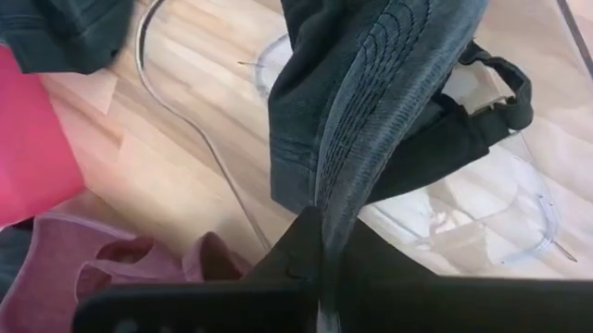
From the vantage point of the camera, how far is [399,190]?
21.7 centimetres

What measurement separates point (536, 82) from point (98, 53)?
0.337 m

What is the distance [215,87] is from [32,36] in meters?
0.151

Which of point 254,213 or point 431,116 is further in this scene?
point 254,213

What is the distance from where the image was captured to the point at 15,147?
271 millimetres

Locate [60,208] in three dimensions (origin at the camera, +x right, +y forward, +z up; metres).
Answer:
(-0.237, 0.303, -0.041)

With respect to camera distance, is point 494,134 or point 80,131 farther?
point 80,131

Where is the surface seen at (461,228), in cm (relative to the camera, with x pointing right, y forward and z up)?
(12.5, 22.2, -4.4)

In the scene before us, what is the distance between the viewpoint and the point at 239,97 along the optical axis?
0.249m

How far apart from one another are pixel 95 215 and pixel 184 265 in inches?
5.95

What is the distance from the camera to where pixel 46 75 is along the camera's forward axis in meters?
0.306

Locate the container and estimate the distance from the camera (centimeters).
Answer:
[462,208], 21.8 centimeters

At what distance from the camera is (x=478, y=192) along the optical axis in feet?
0.697

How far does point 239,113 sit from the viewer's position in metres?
0.252

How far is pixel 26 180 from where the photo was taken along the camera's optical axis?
0.897 ft

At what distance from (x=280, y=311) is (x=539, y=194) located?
0.776ft

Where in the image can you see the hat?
(371, 92)

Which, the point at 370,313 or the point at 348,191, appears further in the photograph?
the point at 348,191

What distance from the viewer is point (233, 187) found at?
0.272 metres
